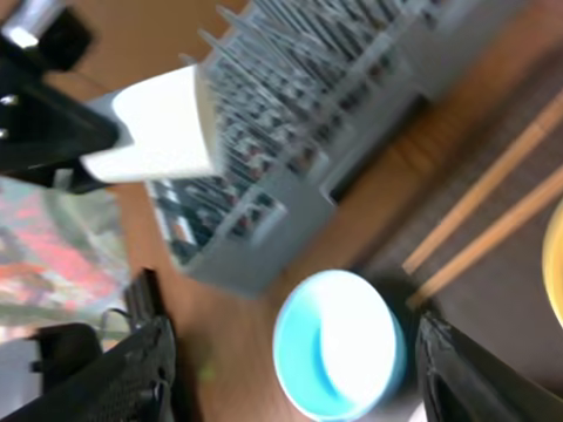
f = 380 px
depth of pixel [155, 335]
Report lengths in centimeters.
8.6 cm.

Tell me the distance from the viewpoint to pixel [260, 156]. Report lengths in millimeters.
544 mm.

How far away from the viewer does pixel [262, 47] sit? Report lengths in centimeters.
66.5 cm.

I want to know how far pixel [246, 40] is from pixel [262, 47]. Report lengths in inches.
2.6 in.

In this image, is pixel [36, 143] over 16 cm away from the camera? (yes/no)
Yes.

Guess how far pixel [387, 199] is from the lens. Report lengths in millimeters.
397 mm.

